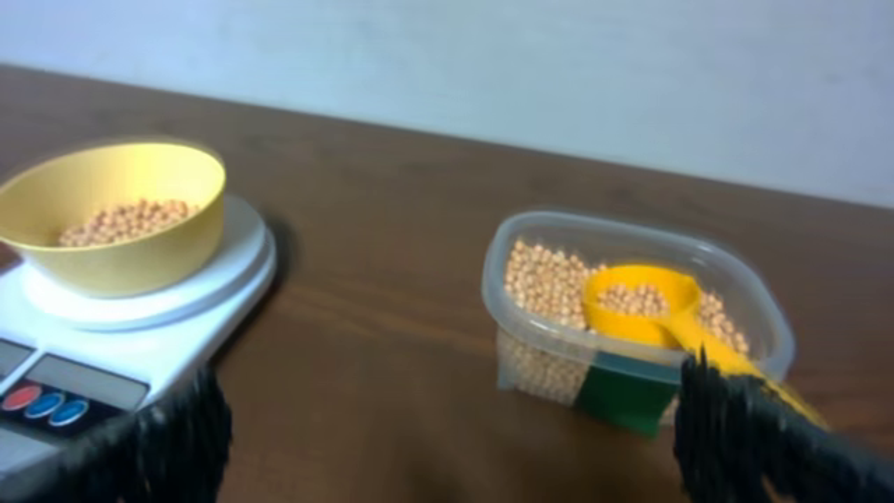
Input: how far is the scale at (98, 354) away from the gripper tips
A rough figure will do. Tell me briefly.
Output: I'd put it at 25 cm.
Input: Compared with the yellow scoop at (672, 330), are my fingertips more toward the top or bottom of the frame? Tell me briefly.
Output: The fingertips are closer to the bottom edge than the yellow scoop at (672, 330).
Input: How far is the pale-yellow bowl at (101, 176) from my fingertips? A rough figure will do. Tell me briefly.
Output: 31 cm from the fingertips.
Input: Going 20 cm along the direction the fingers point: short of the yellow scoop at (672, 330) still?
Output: No.
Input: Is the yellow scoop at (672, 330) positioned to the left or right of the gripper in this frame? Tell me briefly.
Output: Right for the yellow scoop at (672, 330).
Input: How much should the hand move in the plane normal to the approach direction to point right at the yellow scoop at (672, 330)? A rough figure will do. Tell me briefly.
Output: You'd move 12 cm to the right and 6 cm down.
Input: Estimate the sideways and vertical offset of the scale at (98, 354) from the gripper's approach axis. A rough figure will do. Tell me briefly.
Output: Shift 19 cm to the left and 9 cm down.
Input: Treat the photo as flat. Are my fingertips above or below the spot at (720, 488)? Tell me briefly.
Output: In the photo, the fingertips are above the spot at (720, 488).
